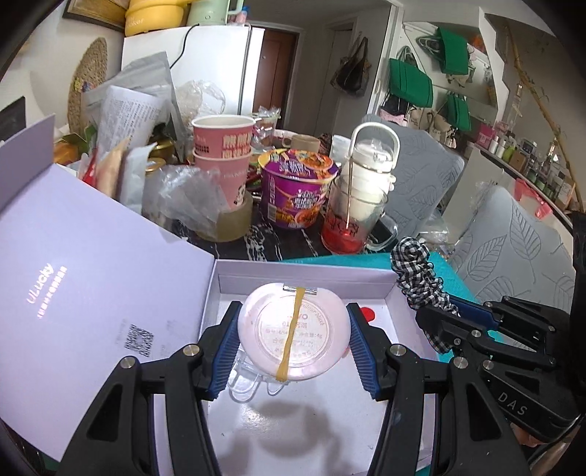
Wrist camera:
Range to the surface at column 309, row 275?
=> About 9.6 inches.
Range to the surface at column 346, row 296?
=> About 10.7 inches.
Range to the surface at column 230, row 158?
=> About 10.3 inches.
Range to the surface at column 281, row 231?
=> About 15.1 inches.
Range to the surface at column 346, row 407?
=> About 6.9 inches.
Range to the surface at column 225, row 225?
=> About 12.8 inches.
